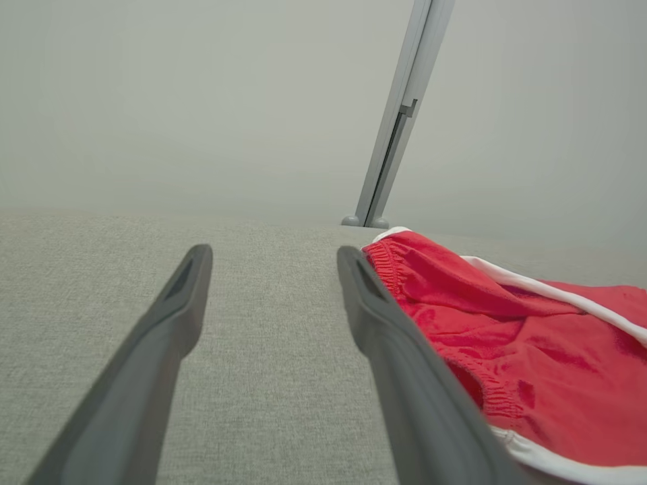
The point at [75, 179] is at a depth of 610 mm.
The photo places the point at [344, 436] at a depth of 194 mm.
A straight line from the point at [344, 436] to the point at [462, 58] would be 671 mm long.
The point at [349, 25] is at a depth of 561 mm.
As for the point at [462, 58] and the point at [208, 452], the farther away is the point at [462, 58].
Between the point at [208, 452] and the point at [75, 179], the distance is 668 mm.
